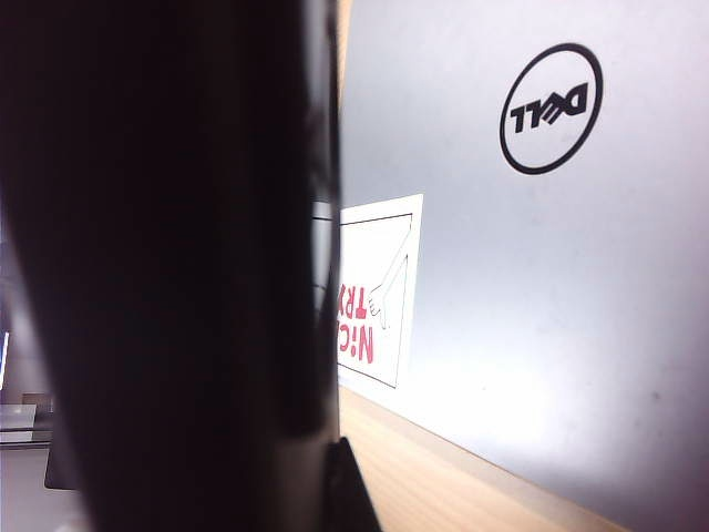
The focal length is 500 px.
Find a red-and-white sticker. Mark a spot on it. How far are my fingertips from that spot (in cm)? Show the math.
Where the fingertips would meet: pixel (313, 460), depth ~ 9.6 cm
Red-and-white sticker: pixel (377, 295), depth ~ 24.1 cm
Ahead = object depth - fingertip depth = 24.1 - 9.6 = 14.5 cm
Right of the fingertips ~ 1.7 cm
Down from the fingertips ~ -2.2 cm
Straight-line distance = sqrt(ahead**2 + right**2 + down**2) = sqrt(14.5**2 + 1.7**2 + (-2.2)**2) = 14.8 cm
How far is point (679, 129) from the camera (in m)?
0.12
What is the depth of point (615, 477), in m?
0.13
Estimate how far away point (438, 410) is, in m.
0.19
